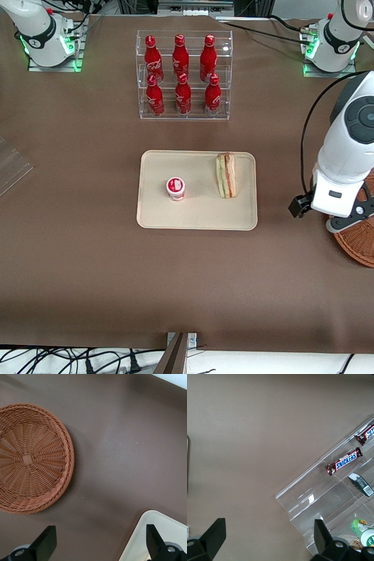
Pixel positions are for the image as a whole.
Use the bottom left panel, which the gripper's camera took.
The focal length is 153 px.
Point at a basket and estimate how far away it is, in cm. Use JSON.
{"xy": [27, 459], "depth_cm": 44.2}
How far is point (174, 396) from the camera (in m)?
0.429
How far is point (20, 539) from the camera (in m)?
0.458
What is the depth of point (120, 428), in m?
0.440
